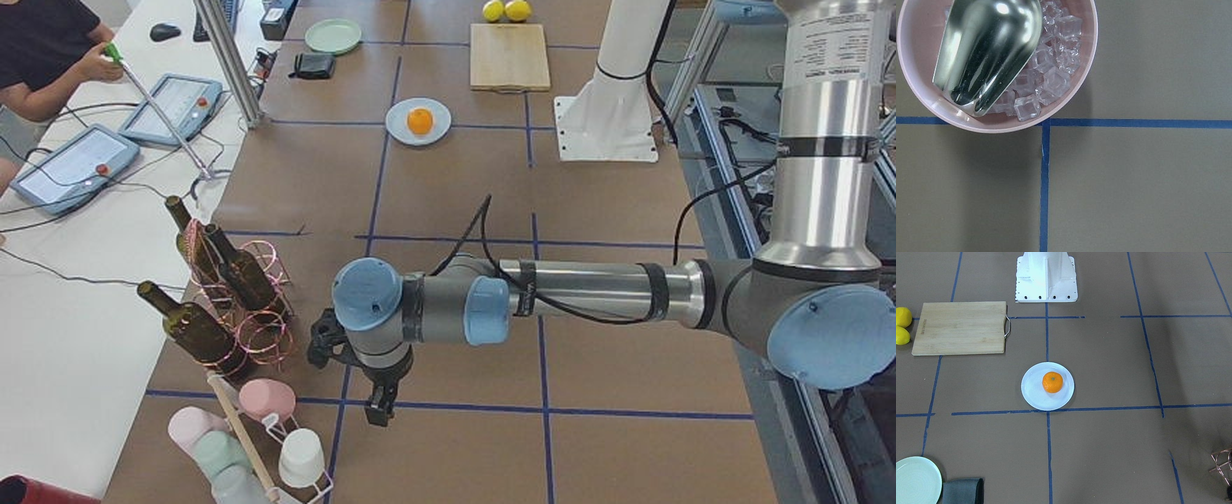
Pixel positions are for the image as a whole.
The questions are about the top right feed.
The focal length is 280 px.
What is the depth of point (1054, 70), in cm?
31.2
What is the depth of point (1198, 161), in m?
0.341
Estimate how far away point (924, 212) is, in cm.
36.7
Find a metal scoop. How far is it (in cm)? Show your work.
Location: (989, 42)
Edges: (943, 33), (1029, 58)
Apparent size = √((1029 − 943)² + (58 − 33)²) = 90 px
True size ≈ 9.4 cm
Depth = focal length × true size ÷ apparent size = 280 × 9.4 ÷ 90 = 29.2 cm
